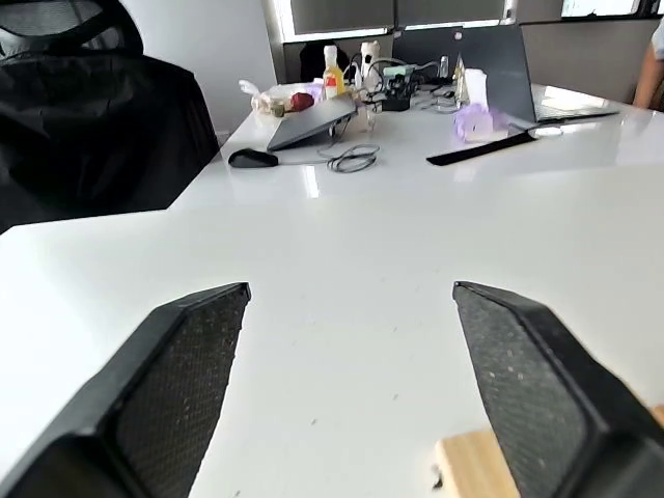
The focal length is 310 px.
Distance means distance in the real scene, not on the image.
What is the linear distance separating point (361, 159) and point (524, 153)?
31.7 cm

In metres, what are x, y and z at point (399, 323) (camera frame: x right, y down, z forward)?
(0.051, 0.047, 0.281)

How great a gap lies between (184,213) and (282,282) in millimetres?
266

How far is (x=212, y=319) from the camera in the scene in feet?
0.258

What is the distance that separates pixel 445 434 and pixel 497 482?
0.042 meters

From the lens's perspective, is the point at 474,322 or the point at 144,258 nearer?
the point at 474,322

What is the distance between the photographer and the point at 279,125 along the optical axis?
39.38 inches

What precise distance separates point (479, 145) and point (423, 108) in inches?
19.08

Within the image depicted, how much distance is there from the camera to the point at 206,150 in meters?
0.726

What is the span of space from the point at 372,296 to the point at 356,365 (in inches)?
3.26

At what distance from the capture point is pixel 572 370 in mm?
54

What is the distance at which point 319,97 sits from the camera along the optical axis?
115.6 centimetres

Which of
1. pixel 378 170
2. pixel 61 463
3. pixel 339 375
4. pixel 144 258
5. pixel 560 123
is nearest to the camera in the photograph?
pixel 61 463

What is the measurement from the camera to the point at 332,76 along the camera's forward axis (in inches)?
39.87

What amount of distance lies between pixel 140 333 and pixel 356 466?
0.172 meters

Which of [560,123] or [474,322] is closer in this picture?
[474,322]

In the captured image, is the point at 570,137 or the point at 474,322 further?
the point at 570,137

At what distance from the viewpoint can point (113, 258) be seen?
0.402 metres

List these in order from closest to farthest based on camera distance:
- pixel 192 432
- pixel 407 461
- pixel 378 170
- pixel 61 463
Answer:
1. pixel 61 463
2. pixel 192 432
3. pixel 407 461
4. pixel 378 170

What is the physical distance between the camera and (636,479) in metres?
0.043

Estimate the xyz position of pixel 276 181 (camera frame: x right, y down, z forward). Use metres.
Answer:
(-0.126, -0.168, 0.591)

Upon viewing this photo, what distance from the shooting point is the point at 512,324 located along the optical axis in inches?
2.66

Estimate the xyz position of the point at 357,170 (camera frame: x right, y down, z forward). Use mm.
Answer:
(27, -191, 602)
